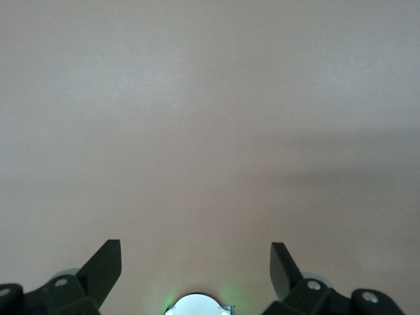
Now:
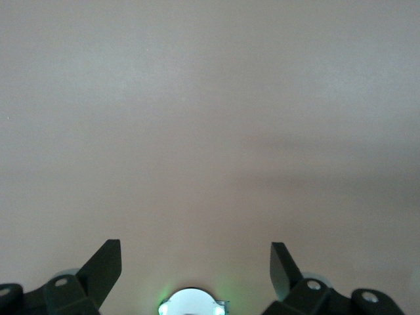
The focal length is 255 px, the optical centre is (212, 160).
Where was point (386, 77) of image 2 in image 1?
[382, 69]
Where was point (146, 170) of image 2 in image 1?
[143, 178]
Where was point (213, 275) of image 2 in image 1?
[217, 279]
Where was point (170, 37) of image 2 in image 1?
[159, 43]
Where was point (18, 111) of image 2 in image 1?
[16, 126]
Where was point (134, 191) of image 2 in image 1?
[133, 198]
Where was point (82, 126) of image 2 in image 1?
[79, 137]
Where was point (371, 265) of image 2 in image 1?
[380, 264]
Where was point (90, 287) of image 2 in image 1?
on the gripper
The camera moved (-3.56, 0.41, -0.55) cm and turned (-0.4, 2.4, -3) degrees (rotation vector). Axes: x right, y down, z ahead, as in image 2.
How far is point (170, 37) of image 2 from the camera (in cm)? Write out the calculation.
In image 1: (159, 43)
Lens distortion: small
With the camera's turn undone = (159, 43) rotated by (0.4, -2.4, 3) degrees = (154, 37)
Parallax in x = 154 − 170 = -16 px
Pixels from centre = 154 − 212 = -58 px
Depth = (focal length × move right − pixels from centre × move ahead) ÷ parallax = (255 × (-3.56) − (-58) × (-0.55)) ÷ (-16) = (-907.8 − 31.9) ÷ (-16) = -939.7 ÷ (-16) = 58.7 cm
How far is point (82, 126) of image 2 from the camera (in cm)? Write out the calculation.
In image 1: (79, 137)
Lens distortion: small
With the camera's turn undone = (79, 137) rotated by (0.4, -2.4, 3) degrees = (66, 127)
Parallax in x = 66 − 82 = -16 px
Pixels from centre = 66 − 212 = -146 px
Depth = (focal length × move right − pixels from centre × move ahead) ÷ parallax = (255 × (-3.56) − (-146) × (-0.55)) ÷ (-16) = (-907.8 − 80.3) ÷ (-16) = -988.1 ÷ (-16) = 61.8 cm
